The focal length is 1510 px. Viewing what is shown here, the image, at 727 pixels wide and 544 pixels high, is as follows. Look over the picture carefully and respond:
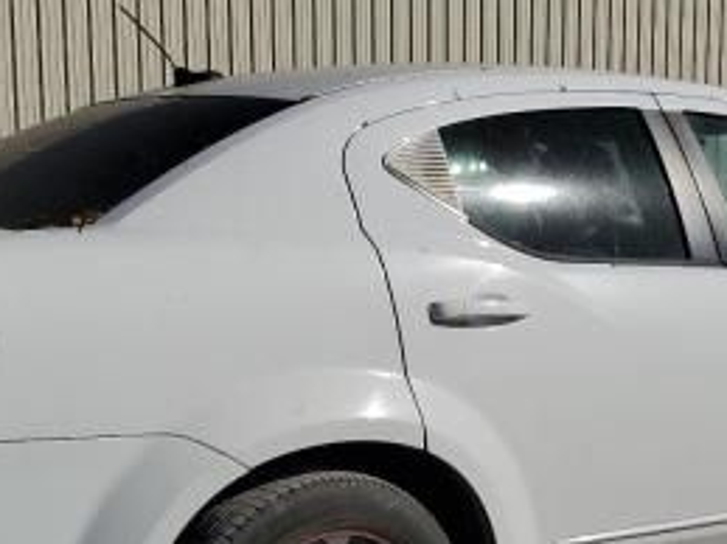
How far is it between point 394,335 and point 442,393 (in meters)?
0.16

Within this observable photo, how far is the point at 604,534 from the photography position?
3367 mm

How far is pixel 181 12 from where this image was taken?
12385 millimetres

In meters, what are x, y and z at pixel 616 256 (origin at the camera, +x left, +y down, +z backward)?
(-0.58, -0.03, -3.48)

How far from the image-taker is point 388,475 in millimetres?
3100

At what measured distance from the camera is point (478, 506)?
3.13 metres

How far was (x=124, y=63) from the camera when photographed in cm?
1211

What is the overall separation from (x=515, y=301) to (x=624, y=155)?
0.63m

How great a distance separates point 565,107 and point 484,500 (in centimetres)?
100

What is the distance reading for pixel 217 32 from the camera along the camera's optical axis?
12.6 metres

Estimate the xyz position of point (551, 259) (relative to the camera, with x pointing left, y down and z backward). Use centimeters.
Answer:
(-42, -3, -334)

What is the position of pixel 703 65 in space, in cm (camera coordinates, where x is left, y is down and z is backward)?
(-353, -213, -1590)

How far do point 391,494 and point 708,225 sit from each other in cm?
120

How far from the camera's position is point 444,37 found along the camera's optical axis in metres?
13.9

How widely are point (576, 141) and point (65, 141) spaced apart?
3.89 ft

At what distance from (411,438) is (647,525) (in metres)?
0.76

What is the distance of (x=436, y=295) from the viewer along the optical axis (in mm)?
3102

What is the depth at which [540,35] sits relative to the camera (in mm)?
14560
